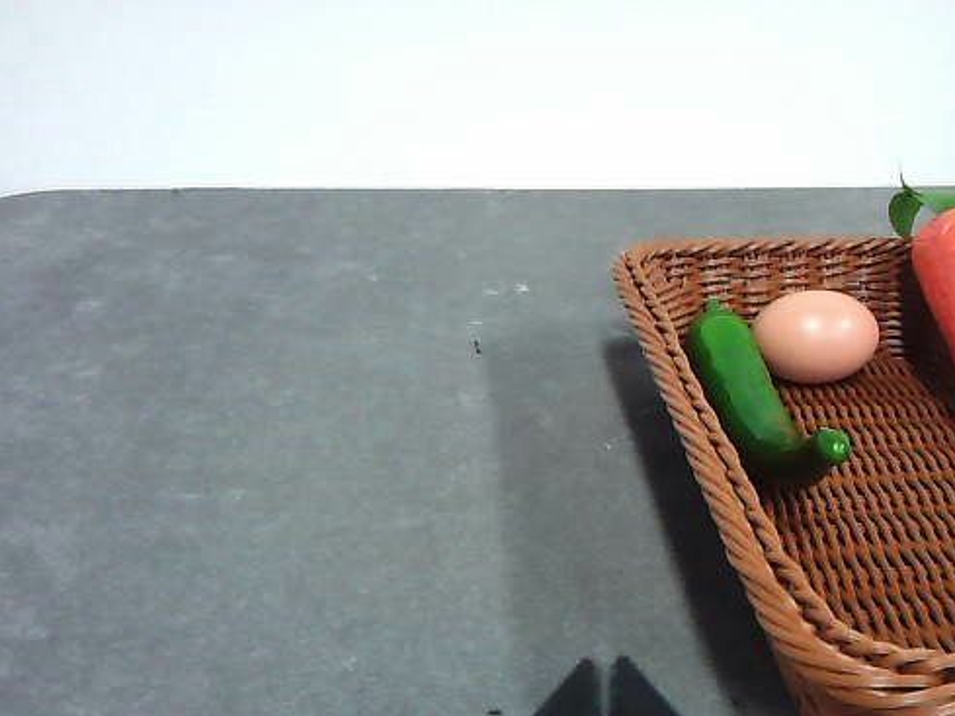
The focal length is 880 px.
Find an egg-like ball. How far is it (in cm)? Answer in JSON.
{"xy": [817, 332], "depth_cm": 41.1}
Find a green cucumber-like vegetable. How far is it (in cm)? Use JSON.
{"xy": [752, 397], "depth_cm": 36.1}
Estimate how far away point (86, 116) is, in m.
0.655
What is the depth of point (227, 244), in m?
0.597
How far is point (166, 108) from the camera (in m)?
0.660
